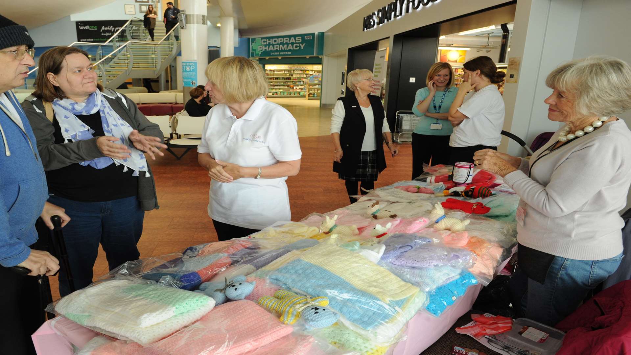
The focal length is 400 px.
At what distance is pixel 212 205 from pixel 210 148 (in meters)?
0.31

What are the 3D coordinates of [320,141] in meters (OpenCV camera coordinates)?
(0.13, -0.89, 9.77)

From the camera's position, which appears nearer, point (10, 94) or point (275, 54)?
point (10, 94)

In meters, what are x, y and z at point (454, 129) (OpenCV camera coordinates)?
(1.21, -0.42, 3.44)

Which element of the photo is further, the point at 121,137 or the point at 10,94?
the point at 121,137

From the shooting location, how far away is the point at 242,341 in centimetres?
89

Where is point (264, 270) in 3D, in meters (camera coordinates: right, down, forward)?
(-0.16, 0.30, 1.26)

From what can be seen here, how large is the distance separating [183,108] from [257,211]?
33.6ft

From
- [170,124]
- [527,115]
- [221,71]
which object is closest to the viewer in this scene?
[221,71]

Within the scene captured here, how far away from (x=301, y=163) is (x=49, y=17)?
69.7ft

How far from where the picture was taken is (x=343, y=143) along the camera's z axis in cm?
370

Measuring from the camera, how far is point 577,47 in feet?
15.7

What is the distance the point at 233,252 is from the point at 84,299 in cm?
54

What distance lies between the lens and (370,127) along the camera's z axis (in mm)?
3645

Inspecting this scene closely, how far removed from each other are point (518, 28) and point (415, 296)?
4848 mm

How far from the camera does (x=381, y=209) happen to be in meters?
2.09

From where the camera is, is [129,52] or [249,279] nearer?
[249,279]

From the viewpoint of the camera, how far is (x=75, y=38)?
75.7 feet

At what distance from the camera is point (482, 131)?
3273 mm

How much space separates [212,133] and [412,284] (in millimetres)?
1299

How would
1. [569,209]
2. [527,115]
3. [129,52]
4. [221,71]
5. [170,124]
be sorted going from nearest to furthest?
[569,209] < [221,71] < [527,115] < [170,124] < [129,52]

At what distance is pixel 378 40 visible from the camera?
11820mm

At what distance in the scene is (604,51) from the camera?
14.3 feet
